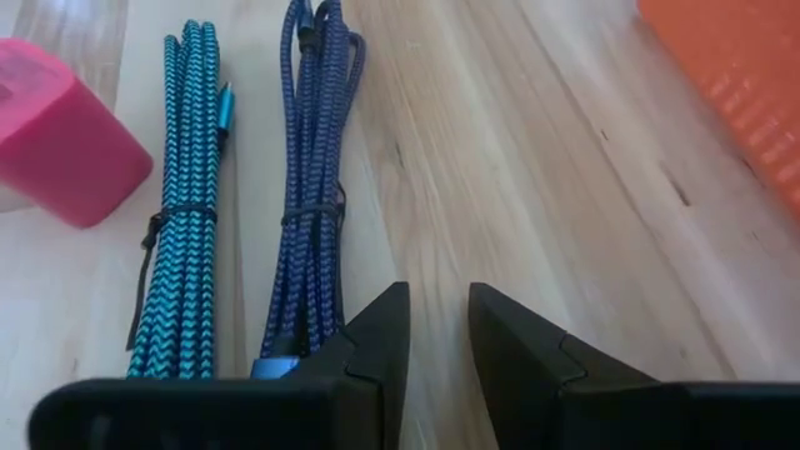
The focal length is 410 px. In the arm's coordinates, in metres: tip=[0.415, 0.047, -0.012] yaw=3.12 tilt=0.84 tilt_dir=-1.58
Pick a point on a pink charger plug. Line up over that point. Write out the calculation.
Pink charger plug: at (76, 163)
Spot straight below the gripper: (438, 300)
Gap right in the picture: about -0.100 m
Gap up in the picture: about 0.032 m
Picture right, in the arm's axes = (cos(yaw), sin(yaw)) = (cos(3.12), sin(3.12)) = (-1.000, 0.022)
Picture up, in the arm's axes = (-sin(yaw), cos(yaw)) = (-0.022, -1.000)
Move = gap right * picture right + gap up * picture up = -0.100 * (-1.000, 0.022) + 0.032 * (-0.022, -1.000) = (0.099, -0.034) m
Target = tip + move = (0.415, 0.047) + (0.099, -0.034) = (0.514, 0.013) m
Distance to move = sqrt(0.099^2 + (-0.034)^2) = 0.105 m
Lined up before the move (within 0.02 m)? 0.105 >= 0.02, so no
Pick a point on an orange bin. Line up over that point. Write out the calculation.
Orange bin: at (731, 38)
Spot straight below the gripper: (438, 300)
Gap right in the picture: about 0.091 m
Gap up in the picture: about 0.074 m
Picture right, in the arm's axes = (cos(yaw), sin(yaw)) = (cos(3.12), sin(3.12)) = (-1.000, 0.022)
Picture up, in the arm's axes = (-sin(yaw), cos(yaw)) = (-0.022, -1.000)
Move = gap right * picture right + gap up * picture up = 0.091 * (-1.000, 0.022) + 0.074 * (-0.022, -1.000) = (-0.093, -0.072) m
Target = tip + move = (0.415, 0.047) + (-0.093, -0.072) = (0.322, -0.025) m
Distance to move = sqrt((-0.093)^2 + (-0.072)^2) = 0.118 m
Lined up before the move (within 0.02 m)? 0.118 >= 0.02, so no
